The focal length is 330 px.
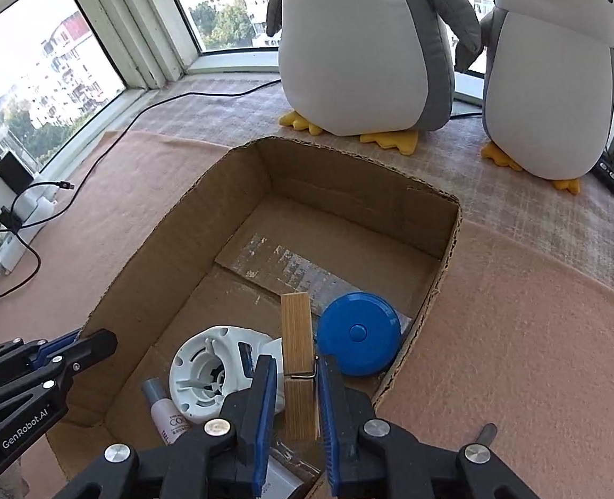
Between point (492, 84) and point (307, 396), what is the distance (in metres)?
0.27

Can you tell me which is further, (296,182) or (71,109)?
(71,109)

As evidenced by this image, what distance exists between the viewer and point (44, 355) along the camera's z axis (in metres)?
0.15

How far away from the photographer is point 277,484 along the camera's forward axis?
5.29 inches

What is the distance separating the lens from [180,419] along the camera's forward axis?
169 millimetres

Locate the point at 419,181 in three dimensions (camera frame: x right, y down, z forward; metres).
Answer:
(0.064, -0.040, 0.178)

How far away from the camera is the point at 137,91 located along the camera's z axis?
1.687 ft

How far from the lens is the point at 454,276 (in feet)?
0.69

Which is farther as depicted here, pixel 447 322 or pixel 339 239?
pixel 339 239

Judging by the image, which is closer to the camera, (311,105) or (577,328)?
(577,328)

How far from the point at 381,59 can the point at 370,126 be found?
0.230ft

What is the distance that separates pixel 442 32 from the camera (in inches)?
8.59

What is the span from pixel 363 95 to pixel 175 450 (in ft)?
0.93

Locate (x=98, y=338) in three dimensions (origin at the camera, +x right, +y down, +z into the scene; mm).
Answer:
(-134, 54, 174)

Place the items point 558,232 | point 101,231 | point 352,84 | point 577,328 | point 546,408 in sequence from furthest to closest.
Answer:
point 101,231 → point 352,84 → point 558,232 → point 577,328 → point 546,408

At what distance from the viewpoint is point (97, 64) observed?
1.451 ft

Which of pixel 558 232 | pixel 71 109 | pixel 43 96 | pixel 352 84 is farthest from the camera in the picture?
pixel 71 109

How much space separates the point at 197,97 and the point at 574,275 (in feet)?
1.71

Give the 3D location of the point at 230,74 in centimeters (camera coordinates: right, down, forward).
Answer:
(-12.0, -28.8, 47.1)

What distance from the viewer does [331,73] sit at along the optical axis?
26.2 cm

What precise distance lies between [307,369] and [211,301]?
0.14 m

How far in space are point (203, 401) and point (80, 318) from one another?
7.89 inches

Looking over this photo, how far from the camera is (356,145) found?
0.31 m
